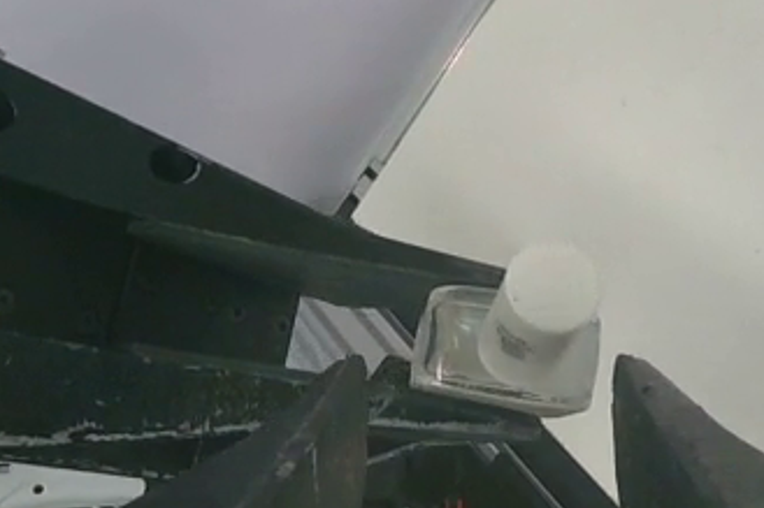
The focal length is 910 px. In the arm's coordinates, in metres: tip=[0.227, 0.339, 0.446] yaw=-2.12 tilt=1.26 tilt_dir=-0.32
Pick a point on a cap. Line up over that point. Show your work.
Cap: at (549, 307)
Spot straight below the gripper: (554, 391)
Error right in the image ≈ 0.014 m
Error up in the image ≈ 0.008 m
Image right, in the arm's axes = (cos(yaw), sin(yaw)) = (cos(-2.12), sin(-2.12)) = (-0.522, -0.853)
Image up, in the arm's axes = (-sin(yaw), cos(yaw)) = (0.853, -0.522)
Move = error right × image right + error up × image up = 0.014 × (-0.522, -0.853) + 0.008 × (0.853, -0.522) = (0.000, -0.016) m
Goal = tip + move = (0.227, 0.339) + (0.000, -0.016) = (0.227, 0.323) m
Length of the move = √(0.000² + (-0.016)²) = 0.016 m
Lined up already (within 0.02 m)? 0.016 < 0.02, so yes
